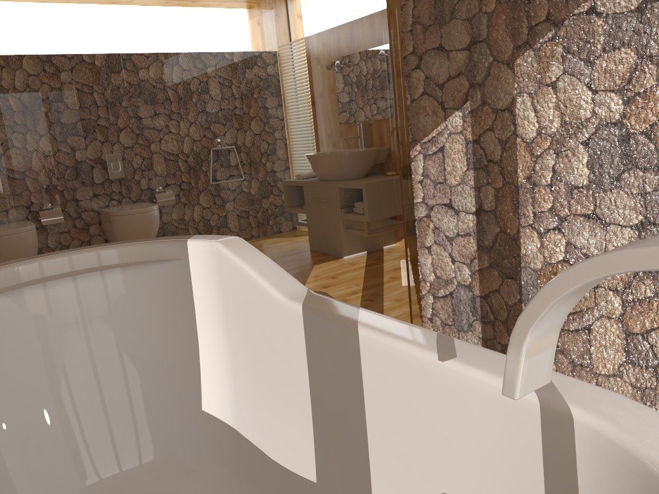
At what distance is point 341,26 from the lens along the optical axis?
14.9 feet

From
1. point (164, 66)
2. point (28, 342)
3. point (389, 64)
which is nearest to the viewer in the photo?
point (28, 342)

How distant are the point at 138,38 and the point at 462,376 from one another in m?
4.57

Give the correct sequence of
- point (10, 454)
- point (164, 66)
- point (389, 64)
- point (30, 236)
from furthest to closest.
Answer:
point (164, 66)
point (30, 236)
point (389, 64)
point (10, 454)

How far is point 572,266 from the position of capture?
0.27 metres

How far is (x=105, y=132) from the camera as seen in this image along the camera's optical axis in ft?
15.0

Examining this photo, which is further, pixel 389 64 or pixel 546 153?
pixel 389 64

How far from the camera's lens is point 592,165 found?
5.60 ft

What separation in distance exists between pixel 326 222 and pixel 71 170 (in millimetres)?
2038

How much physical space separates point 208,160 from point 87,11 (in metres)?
1.48

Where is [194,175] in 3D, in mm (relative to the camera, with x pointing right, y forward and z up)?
(-1187, 5023, 626)

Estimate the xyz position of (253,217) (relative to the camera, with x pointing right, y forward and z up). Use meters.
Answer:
(-0.71, 5.39, 0.28)

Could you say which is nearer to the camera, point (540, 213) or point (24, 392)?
point (24, 392)

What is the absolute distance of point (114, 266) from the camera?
5.33 ft

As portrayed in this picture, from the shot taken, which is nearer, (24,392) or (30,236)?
(24,392)

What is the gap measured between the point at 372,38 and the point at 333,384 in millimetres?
3610

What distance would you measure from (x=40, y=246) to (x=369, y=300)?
9.01 feet

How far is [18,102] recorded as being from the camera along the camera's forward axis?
4.20 meters

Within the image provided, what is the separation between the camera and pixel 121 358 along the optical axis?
5.44ft

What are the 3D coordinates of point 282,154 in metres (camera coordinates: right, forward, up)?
(-0.45, 5.50, 0.90)

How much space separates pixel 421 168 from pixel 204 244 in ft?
3.51

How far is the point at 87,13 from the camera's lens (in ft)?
14.4

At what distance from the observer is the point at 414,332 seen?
1004 millimetres
